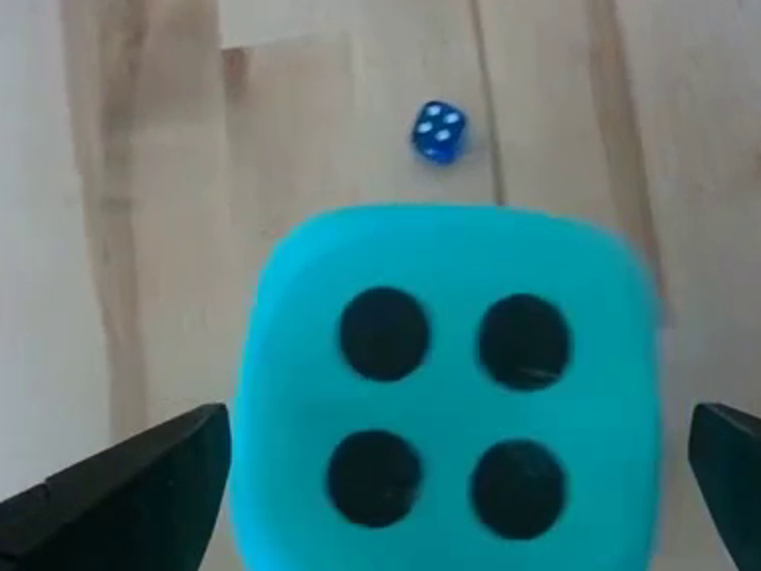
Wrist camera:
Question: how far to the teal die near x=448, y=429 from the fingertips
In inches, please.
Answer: about 0.2 inches

